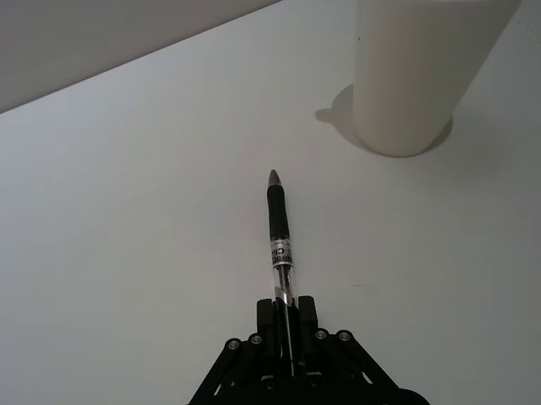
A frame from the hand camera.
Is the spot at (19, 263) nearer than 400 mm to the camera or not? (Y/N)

Y

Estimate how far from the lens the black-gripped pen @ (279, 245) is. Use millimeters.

196 mm

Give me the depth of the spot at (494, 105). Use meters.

0.270 m

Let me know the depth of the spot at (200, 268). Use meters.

0.202 m

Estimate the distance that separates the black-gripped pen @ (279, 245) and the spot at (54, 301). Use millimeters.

135 mm

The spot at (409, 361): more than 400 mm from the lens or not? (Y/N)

N

